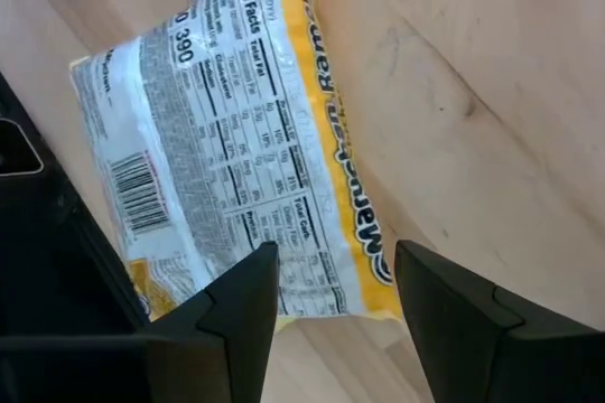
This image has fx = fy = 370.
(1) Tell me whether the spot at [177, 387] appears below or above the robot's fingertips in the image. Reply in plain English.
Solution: In the image, the spot at [177, 387] is below the robot's fingertips.
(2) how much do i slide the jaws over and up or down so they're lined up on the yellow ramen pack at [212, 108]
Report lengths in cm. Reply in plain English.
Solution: Correction is 4.3 cm left and 4.1 cm up.
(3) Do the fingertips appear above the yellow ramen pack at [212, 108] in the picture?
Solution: No.
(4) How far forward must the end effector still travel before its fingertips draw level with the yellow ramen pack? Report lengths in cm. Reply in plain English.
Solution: The yellow ramen pack: 2.8 cm.
